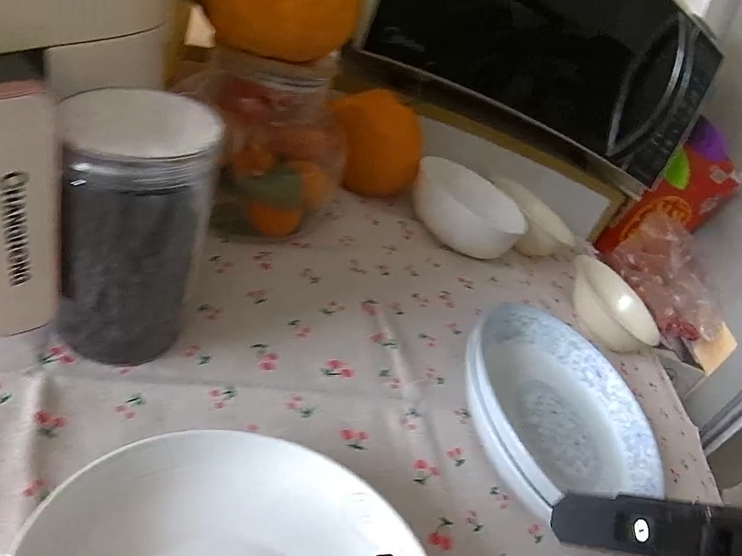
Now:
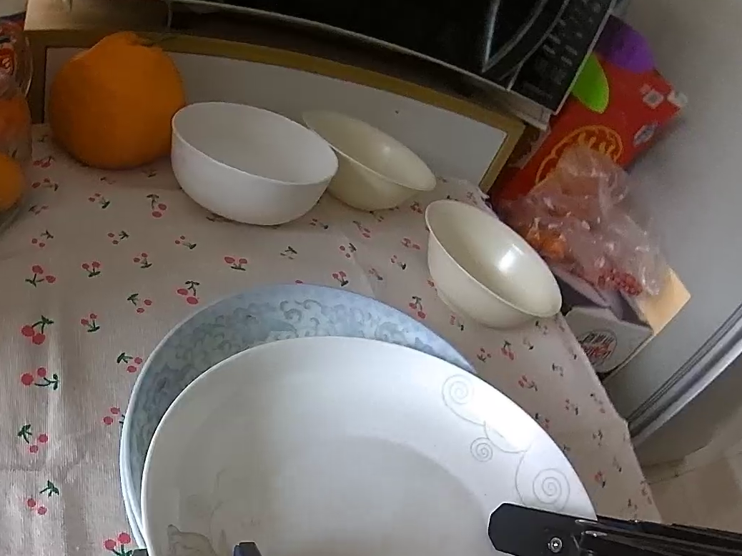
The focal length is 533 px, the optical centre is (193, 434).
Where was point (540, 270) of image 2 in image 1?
[644, 312]
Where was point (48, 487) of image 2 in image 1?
[412, 412]
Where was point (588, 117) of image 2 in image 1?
[669, 190]
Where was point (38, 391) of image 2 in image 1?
[384, 349]
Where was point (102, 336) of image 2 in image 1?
[406, 318]
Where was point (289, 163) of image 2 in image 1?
[486, 213]
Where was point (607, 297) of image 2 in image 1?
[671, 341]
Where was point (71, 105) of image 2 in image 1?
[347, 138]
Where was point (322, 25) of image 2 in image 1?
[509, 109]
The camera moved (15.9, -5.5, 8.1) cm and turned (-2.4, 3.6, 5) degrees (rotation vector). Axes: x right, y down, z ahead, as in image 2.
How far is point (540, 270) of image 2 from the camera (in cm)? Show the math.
Same point in image 1: (644, 312)
Lens distortion: too large to triangulate
Depth by eye ≈ 31.9 cm
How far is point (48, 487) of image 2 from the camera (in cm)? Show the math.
Same point in image 1: (412, 412)
Lens distortion: too large to triangulate
Depth by eye ≈ 20.4 cm
